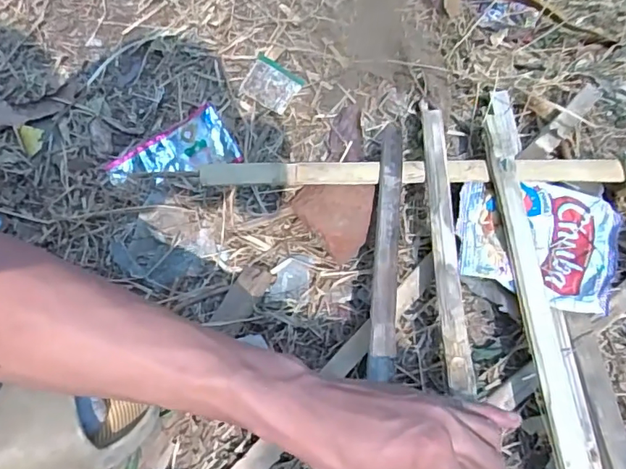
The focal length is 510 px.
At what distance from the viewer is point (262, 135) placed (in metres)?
0.547

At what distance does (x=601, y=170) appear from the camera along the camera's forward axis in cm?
46.7

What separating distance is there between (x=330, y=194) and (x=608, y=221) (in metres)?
0.236

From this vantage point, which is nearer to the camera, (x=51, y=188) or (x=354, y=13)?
(x=51, y=188)

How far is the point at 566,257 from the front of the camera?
1.421 feet

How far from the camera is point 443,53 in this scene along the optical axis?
0.549 metres

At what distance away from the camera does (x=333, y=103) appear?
0.545 metres

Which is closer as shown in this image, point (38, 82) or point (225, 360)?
point (225, 360)

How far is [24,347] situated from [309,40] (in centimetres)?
43.8

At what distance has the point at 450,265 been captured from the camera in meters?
0.410

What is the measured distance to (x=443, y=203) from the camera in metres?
0.440

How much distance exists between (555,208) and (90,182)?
44.6 cm

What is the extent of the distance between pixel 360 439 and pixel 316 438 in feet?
0.085

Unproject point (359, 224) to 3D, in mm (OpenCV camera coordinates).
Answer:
(40, -9, 449)

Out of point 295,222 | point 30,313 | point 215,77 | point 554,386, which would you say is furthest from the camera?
point 215,77

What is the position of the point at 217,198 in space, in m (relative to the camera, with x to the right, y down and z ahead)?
(-0.095, -0.036, 0.511)

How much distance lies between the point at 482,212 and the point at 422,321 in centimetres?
10.9

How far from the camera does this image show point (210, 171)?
471 millimetres

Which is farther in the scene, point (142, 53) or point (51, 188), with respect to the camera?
point (142, 53)

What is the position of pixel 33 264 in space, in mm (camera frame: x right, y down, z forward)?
(-155, 17, 280)

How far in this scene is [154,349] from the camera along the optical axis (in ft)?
0.961

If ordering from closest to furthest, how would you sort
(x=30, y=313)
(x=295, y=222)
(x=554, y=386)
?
(x=30, y=313) < (x=554, y=386) < (x=295, y=222)

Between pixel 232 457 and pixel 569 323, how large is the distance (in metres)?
0.289
